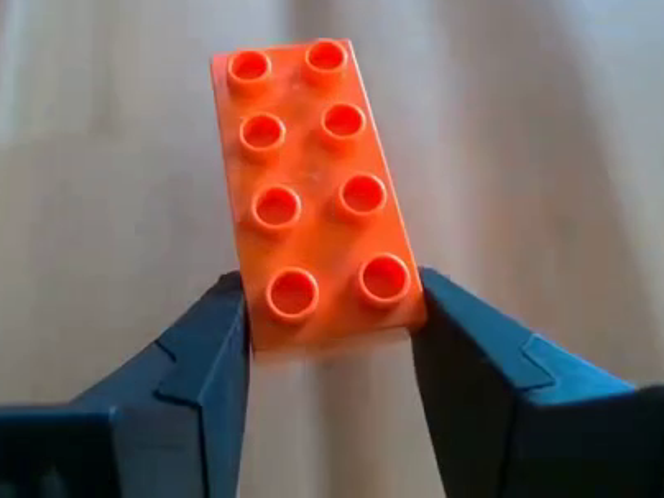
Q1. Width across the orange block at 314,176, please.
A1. roughly 3.1 cm

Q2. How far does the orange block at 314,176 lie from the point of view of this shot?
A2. roughly 10.3 cm

